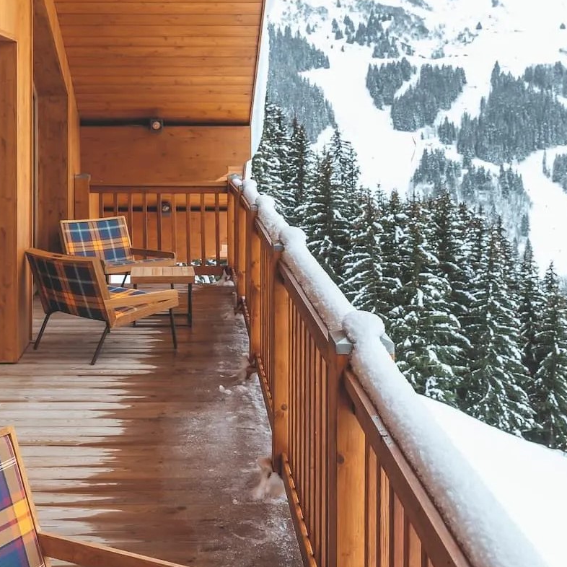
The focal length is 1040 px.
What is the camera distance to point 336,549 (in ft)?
7.03

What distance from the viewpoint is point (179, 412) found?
17.1ft

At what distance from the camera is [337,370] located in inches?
83.1

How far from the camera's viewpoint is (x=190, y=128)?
34.8 feet

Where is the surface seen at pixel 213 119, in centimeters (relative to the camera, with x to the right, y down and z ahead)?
(-72, -166, 1060)

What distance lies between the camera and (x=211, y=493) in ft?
13.0

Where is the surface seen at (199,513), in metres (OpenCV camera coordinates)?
(-0.31, 0.84, 3.75)

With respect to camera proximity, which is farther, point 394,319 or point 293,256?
point 394,319

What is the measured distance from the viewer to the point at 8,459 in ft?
8.00

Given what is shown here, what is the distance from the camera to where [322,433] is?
285cm

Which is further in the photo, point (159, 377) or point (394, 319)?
point (394, 319)

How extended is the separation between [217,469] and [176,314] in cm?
377

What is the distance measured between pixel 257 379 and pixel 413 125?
180 feet

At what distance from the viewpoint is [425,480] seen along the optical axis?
1.38 m

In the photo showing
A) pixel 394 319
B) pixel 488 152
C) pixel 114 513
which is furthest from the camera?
pixel 488 152

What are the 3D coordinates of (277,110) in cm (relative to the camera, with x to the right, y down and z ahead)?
(-21, -542, 3304)

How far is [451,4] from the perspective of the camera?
71.9 meters

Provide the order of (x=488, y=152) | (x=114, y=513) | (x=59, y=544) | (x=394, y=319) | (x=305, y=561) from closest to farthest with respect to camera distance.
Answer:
(x=59, y=544), (x=305, y=561), (x=114, y=513), (x=394, y=319), (x=488, y=152)

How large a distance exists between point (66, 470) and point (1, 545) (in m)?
1.91

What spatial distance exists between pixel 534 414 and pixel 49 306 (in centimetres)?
2633

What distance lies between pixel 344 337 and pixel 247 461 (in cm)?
239

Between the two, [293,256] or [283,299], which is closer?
[293,256]

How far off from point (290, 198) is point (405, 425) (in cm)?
2946
